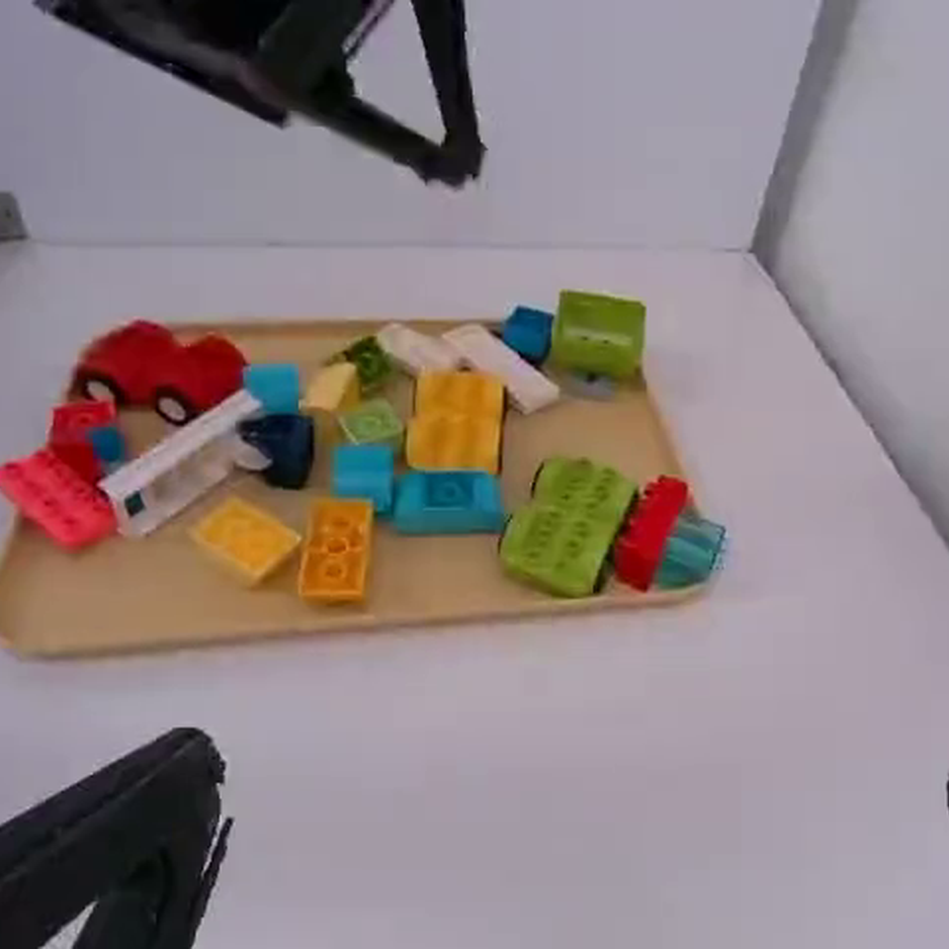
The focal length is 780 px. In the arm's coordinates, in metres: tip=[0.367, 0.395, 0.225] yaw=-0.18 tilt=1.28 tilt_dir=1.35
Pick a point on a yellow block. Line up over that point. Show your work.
Yellow block: at (238, 534)
Going straight down, the gripper lands: below the image
Gap right in the image ≈ -0.156 m
Gap up in the image ≈ 0.233 m
Image right, in the arm's axes = (cos(yaw), sin(yaw)) = (cos(-0.18), sin(-0.18)) = (0.984, -0.179)
Image up, in the arm's axes = (-sin(yaw), cos(yaw)) = (0.179, 0.984)
Move = gap right × image right + gap up × image up = -0.156 × (0.984, -0.179) + 0.233 × (0.179, 0.984) = (-0.112, 0.257) m
Target = tip + move = (0.367, 0.395) + (-0.112, 0.257) = (0.255, 0.652) m
Distance to move = √((-0.112)² + 0.257²) = 0.280 m
Lined up before the move (within 0.02 m)? 0.280 ≥ 0.02, so no
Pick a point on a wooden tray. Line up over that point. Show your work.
Wooden tray: at (123, 594)
Going straight down, the gripper lands: below the image
Gap right in the image ≈ -0.209 m
Gap up in the image ≈ 0.206 m
Image right, in the arm's axes = (cos(yaw), sin(yaw)) = (cos(-0.18), sin(-0.18)) = (0.984, -0.179)
Image up, in the arm's axes = (-sin(yaw), cos(yaw)) = (0.179, 0.984)
Move = gap right × image right + gap up × image up = -0.209 × (0.984, -0.179) + 0.206 × (0.179, 0.984) = (-0.169, 0.240) m
Target = tip + move = (0.367, 0.395) + (-0.169, 0.240) = (0.198, 0.635) m
Distance to move = √((-0.169)² + 0.240²) = 0.294 m
Lined up before the move (within 0.02 m)? 0.294 ≥ 0.02, so no
